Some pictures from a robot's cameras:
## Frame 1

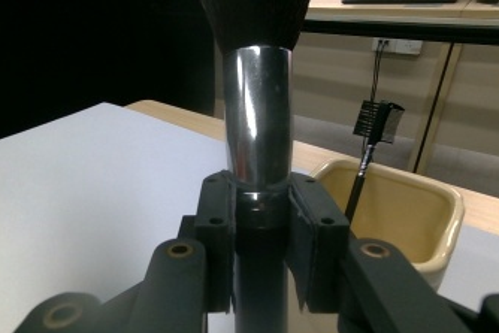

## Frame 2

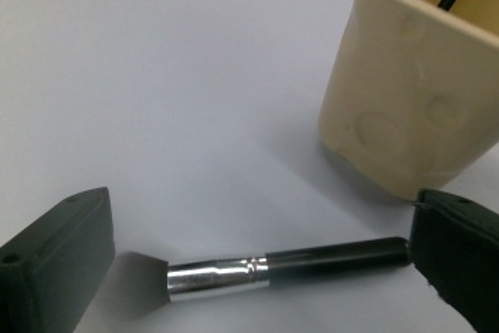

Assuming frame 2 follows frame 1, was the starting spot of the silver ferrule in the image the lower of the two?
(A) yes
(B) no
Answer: (B)
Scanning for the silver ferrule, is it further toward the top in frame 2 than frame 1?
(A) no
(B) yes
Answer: (A)
